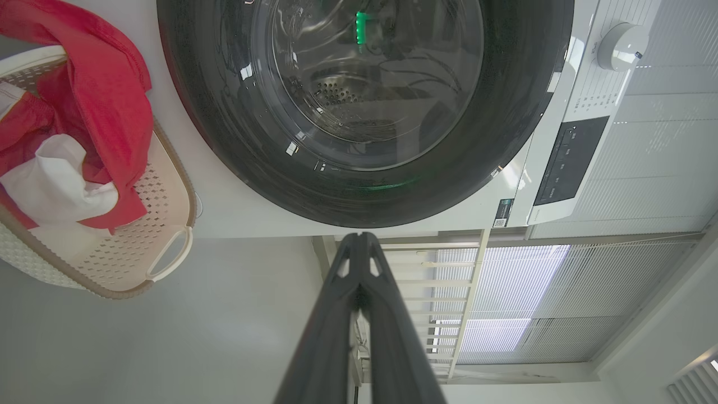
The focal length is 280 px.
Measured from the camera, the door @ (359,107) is forty-three centimetres away.
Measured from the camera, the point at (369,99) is forty-two centimetres away.
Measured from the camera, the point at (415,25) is thirty-six centimetres away.
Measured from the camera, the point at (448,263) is one hundred eighty-two centimetres away.
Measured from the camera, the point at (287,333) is one hundred twenty-five centimetres away.
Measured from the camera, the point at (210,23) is thirty-one centimetres away.
